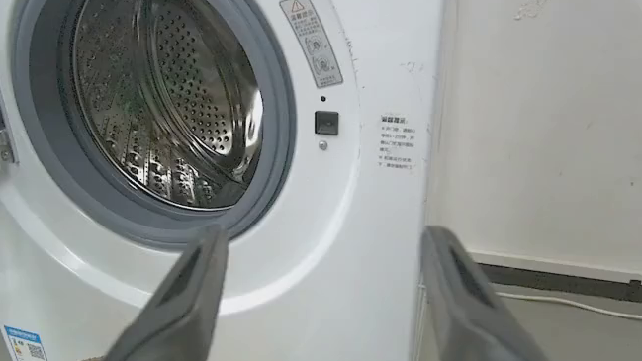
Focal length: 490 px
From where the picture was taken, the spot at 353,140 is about 44.6 centimetres away.
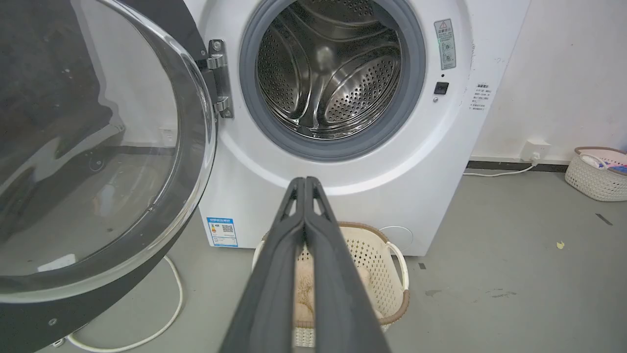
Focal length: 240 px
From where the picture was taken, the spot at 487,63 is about 39.1 centimetres away.
